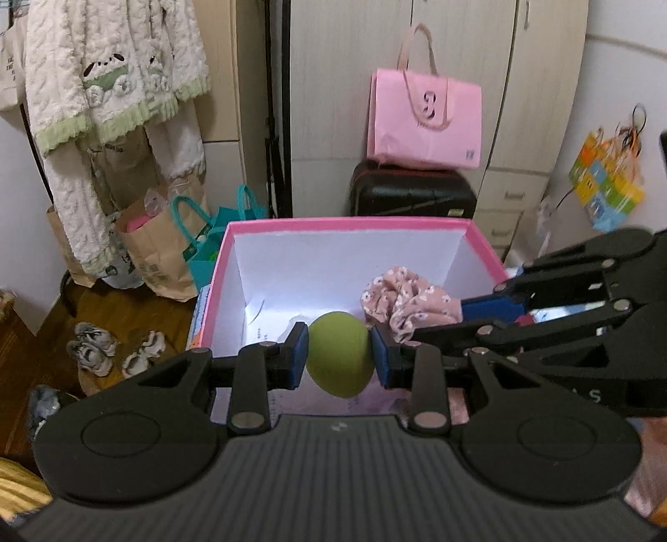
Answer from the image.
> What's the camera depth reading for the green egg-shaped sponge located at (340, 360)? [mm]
147
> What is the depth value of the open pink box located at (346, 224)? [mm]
241
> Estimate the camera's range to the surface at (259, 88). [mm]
969
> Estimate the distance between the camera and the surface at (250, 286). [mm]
270
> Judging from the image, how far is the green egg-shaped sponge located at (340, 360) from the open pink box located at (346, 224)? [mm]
121
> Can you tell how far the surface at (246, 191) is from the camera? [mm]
829
